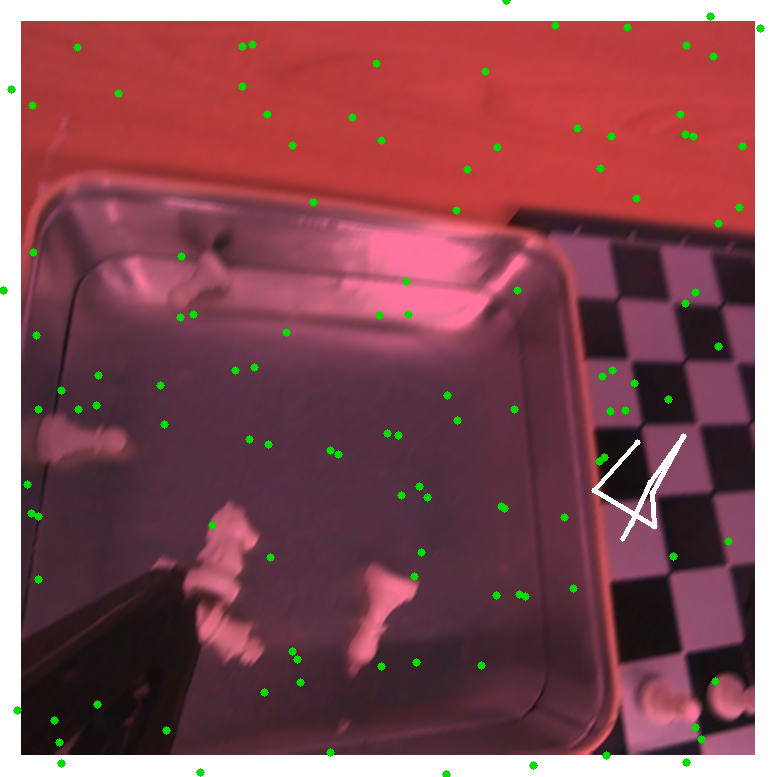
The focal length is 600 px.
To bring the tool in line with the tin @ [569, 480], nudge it right.
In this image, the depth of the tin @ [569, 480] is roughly 227 mm.
